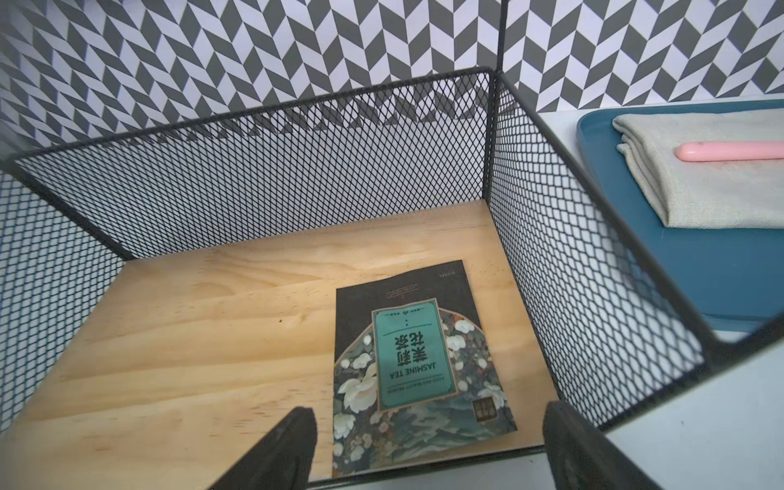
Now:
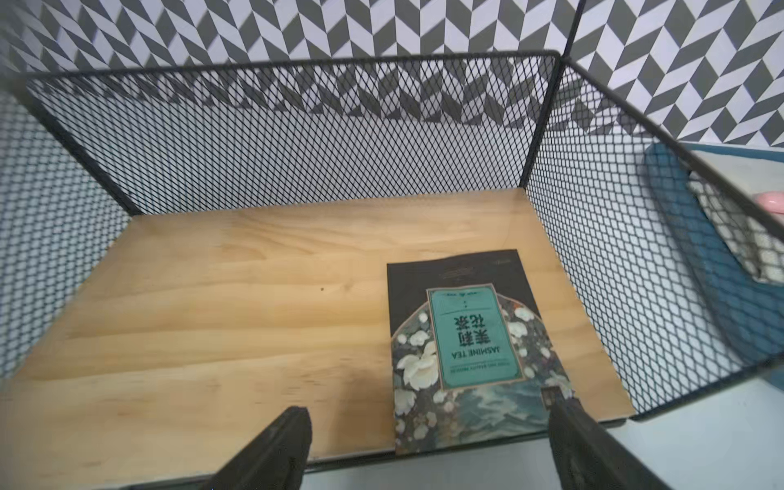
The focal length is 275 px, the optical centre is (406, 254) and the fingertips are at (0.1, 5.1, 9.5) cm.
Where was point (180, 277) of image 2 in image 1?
[159, 317]
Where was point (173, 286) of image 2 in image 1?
[152, 326]
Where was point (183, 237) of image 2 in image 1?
[166, 278]
